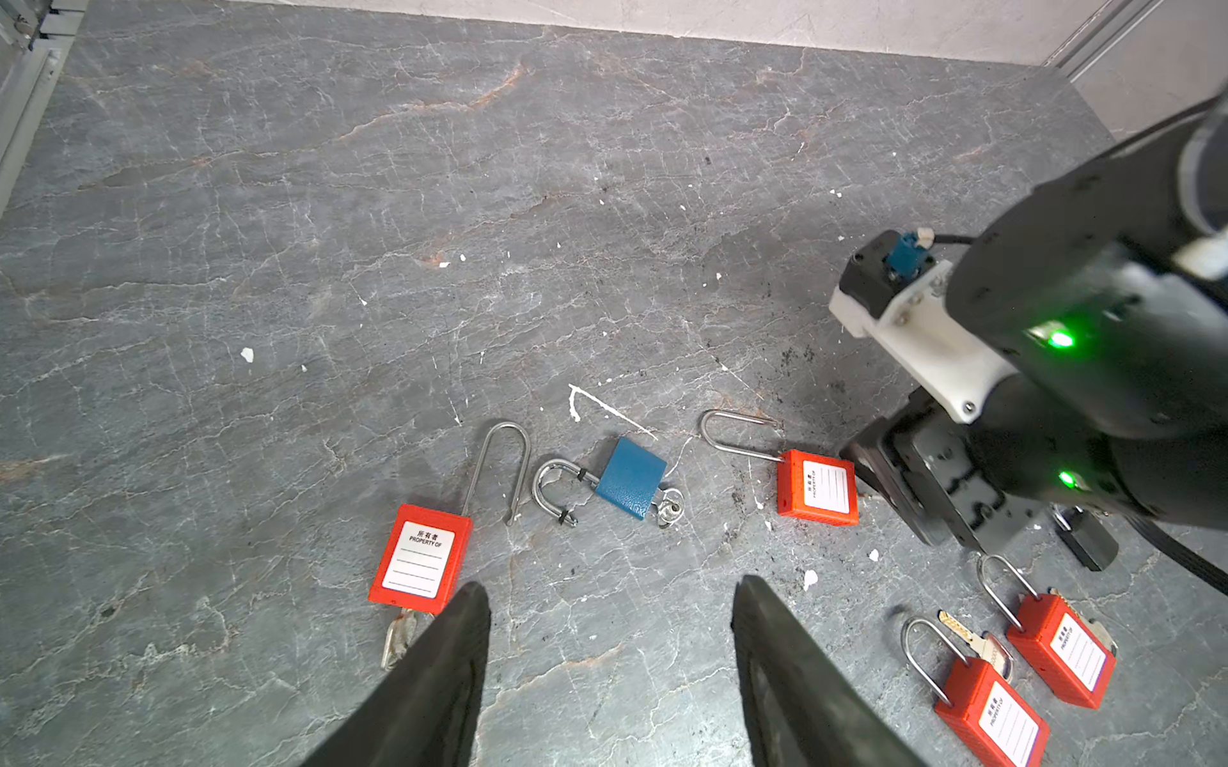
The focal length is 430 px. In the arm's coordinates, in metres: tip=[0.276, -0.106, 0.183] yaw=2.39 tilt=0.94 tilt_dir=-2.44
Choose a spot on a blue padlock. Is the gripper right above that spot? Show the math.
Blue padlock: at (630, 477)
Going straight down, the gripper lands at: (559, 600)
Error right in the image ≈ 0.040 m
Error up in the image ≈ 0.063 m
Image right, in the arm's axes = (cos(yaw), sin(yaw)) = (cos(2.39), sin(2.39)) = (-0.731, 0.683)
Image up, in the arm's axes = (-sin(yaw), cos(yaw)) = (-0.683, -0.731)
Move = error right × image right + error up × image up = 0.040 × (-0.731, 0.683) + 0.063 × (-0.683, -0.731) = (-0.072, -0.019) m
New position = tip + move = (0.276, -0.106) + (-0.072, -0.019) = (0.204, -0.125) m
Distance to move = √((-0.072)² + (-0.019)²) = 0.074 m
Lined up (within 0.02 m)? 0.074 ≥ 0.02, so no
